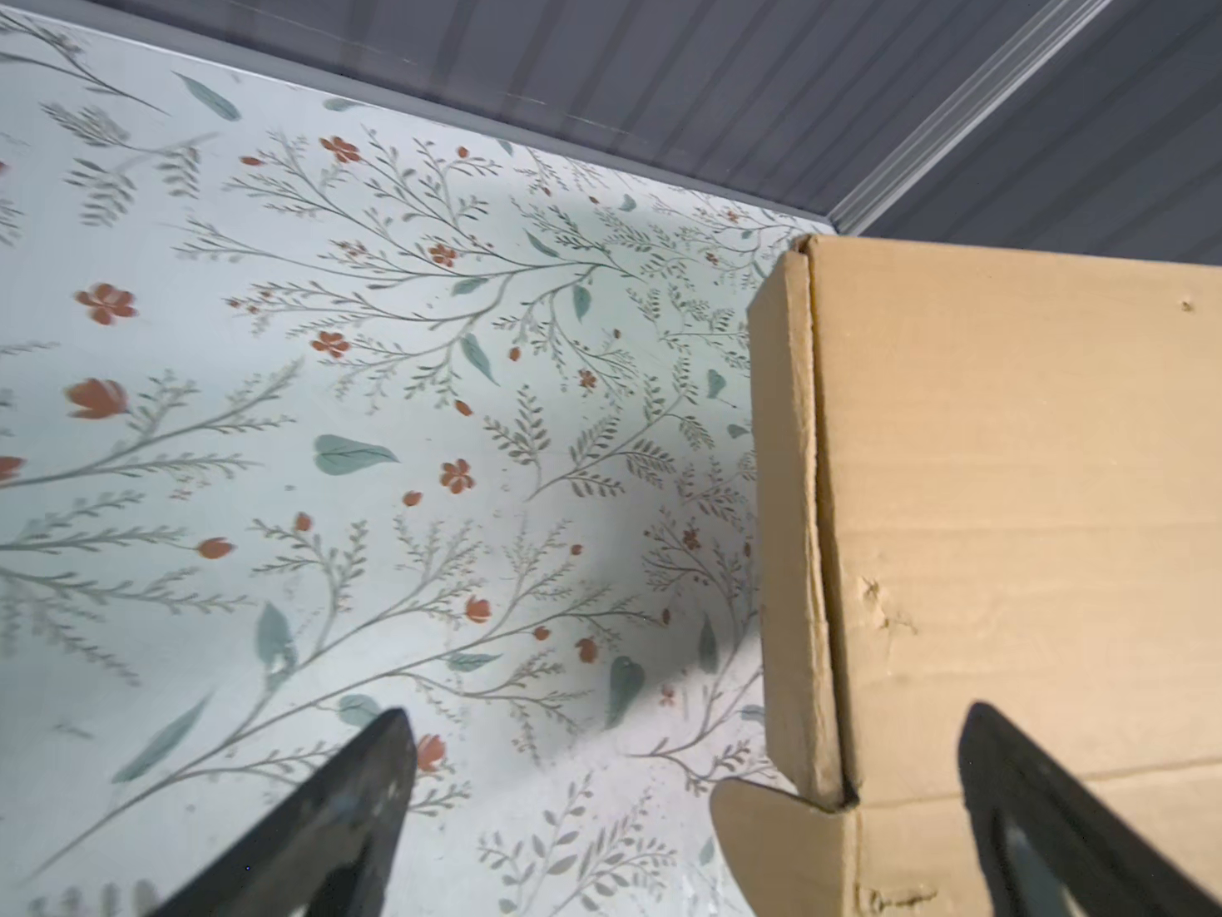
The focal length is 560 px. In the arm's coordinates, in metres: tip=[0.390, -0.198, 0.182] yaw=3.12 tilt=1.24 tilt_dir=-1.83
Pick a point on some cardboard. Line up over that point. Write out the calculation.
Cardboard: pixel (1080, 457)
Going straight down, the gripper lands at: (406, 838)
Error right in the image: about 0.134 m
Error up in the image: about 0.087 m
Image right, in the arm's axes = (cos(yaw), sin(yaw)) = (cos(3.12), sin(3.12)) = (-1.000, 0.022)
Image up, in the arm's axes = (-sin(yaw), cos(yaw)) = (-0.022, -1.000)
Move = error right * image right + error up * image up = 0.134 * (-1.000, 0.022) + 0.087 * (-0.022, -1.000) = (-0.136, -0.084) m
Goal = tip + move = (0.390, -0.198) + (-0.136, -0.084) = (0.254, -0.282) m
Distance to move = sqrt((-0.136)^2 + (-0.084)^2) = 0.160 m
Lined up to begin with (within 0.02 m)? 0.160 >= 0.02, so no
